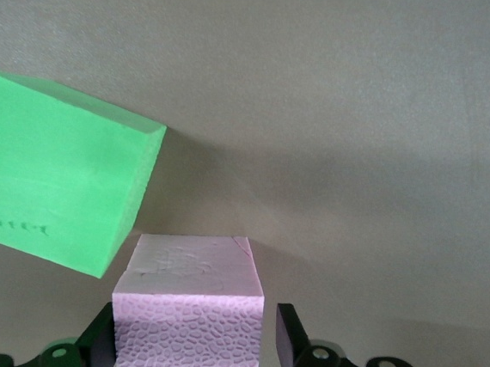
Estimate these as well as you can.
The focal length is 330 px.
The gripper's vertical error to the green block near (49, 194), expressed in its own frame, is 69 millimetres up.
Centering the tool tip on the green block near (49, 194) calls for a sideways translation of 51 millimetres to the left.
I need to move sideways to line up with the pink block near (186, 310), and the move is 2 millimetres to the left.
